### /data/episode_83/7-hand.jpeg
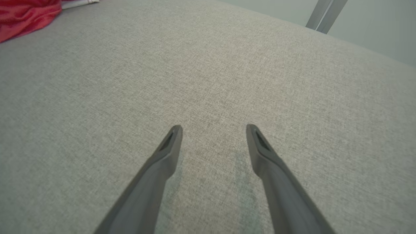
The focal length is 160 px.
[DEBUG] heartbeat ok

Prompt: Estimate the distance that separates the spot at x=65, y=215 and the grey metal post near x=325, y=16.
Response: 72.4 cm

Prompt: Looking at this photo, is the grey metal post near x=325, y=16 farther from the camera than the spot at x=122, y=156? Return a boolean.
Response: true

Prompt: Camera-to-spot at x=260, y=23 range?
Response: 27.0 cm

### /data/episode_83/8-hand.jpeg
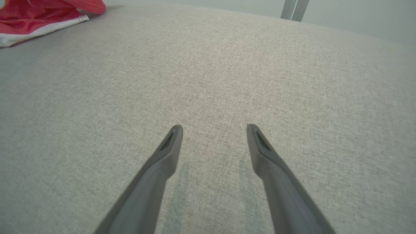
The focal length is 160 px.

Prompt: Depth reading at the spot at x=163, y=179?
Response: 7.7 cm

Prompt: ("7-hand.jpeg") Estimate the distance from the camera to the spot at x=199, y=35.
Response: 22.1 cm

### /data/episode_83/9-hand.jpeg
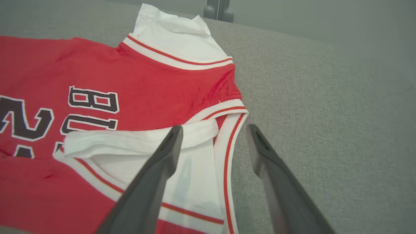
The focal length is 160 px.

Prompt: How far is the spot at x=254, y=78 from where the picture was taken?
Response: 23.1 cm

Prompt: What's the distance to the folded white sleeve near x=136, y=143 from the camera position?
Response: 14.7 cm

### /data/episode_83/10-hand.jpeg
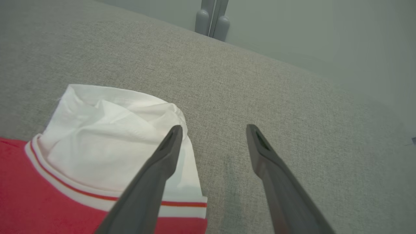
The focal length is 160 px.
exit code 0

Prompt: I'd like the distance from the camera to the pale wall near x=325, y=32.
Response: 43.9 cm

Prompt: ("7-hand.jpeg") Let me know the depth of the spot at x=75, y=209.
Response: 10.8 cm

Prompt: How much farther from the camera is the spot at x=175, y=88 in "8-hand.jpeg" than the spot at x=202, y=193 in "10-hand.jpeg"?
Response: 3.5 cm

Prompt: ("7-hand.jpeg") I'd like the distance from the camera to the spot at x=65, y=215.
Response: 10.7 cm

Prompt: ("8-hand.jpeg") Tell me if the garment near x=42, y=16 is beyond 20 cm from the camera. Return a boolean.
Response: true

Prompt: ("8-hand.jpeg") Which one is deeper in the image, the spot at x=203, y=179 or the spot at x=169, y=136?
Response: the spot at x=203, y=179

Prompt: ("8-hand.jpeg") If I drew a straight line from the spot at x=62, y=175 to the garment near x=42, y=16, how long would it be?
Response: 37.0 cm

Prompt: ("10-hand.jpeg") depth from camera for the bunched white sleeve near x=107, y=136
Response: 12.7 cm

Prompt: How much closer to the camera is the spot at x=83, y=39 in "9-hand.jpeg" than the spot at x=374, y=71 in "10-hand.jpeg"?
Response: 26.3 cm

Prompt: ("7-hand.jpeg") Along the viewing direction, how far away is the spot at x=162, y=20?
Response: 24.4 cm

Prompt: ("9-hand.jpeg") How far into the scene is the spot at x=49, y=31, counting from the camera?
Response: 24.3 cm

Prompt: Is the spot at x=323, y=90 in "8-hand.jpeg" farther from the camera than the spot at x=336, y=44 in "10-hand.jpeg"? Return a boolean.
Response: false

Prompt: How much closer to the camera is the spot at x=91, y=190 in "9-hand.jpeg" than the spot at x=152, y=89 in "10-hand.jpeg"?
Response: 4.0 cm

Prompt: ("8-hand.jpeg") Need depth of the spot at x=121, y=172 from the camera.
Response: 13.8 cm

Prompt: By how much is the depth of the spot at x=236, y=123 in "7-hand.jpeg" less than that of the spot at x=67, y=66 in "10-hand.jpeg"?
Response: 3.6 cm

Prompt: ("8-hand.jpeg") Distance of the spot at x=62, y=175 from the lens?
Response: 14.2 cm

